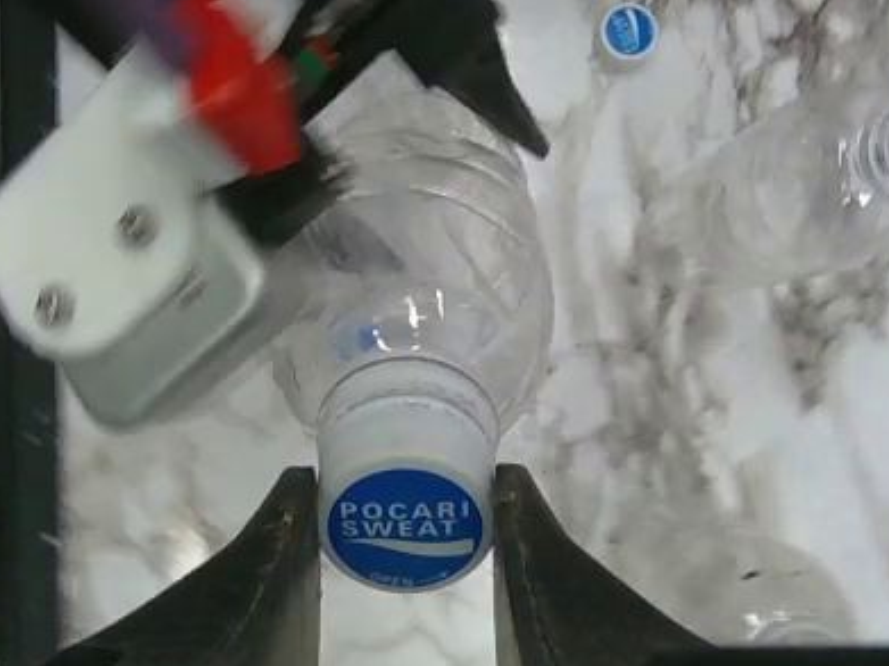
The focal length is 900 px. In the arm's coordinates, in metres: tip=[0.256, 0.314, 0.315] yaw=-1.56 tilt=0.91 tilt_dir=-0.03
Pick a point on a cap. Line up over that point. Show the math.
Cap: at (408, 423)
Spot straight below the gripper: (415, 484)
Error right in the picture ≈ -0.001 m
Error up in the picture ≈ 0.010 m
Picture right, in the arm's axes = (cos(yaw), sin(yaw)) = (cos(-1.56), sin(-1.56)) = (0.011, -1.000)
Picture up, in the arm's axes = (-sin(yaw), cos(yaw)) = (1.000, 0.011)
Move = error right · picture right + error up · picture up = -0.001 · (0.011, -1.000) + 0.010 · (1.000, 0.011) = (0.010, 0.001) m
New position = tip + move = (0.256, 0.314) + (0.010, 0.001) = (0.266, 0.315) m
Distance to move = √(0.010² + 0.001²) = 0.010 m
Already lined up (within 0.02 m)? 0.010 < 0.02, so yes
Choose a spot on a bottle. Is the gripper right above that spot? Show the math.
Bottle: at (837, 173)
Spot straight below the gripper: (415, 484)
Error right in the picture ≈ 0.138 m
Error up in the picture ≈ 0.084 m
Picture right, in the arm's axes = (cos(yaw), sin(yaw)) = (cos(-1.56), sin(-1.56)) = (0.011, -1.000)
Picture up, in the arm's axes = (-sin(yaw), cos(yaw)) = (1.000, 0.011)
Move = error right · picture right + error up · picture up = 0.138 · (0.011, -1.000) + 0.084 · (1.000, 0.011) = (0.086, -0.137) m
New position = tip + move = (0.256, 0.314) + (0.086, -0.137) = (0.342, 0.177) m
Distance to move = √(0.086² + (-0.137)²) = 0.162 m
Lined up (within 0.02 m)? 0.162 ≥ 0.02, so no
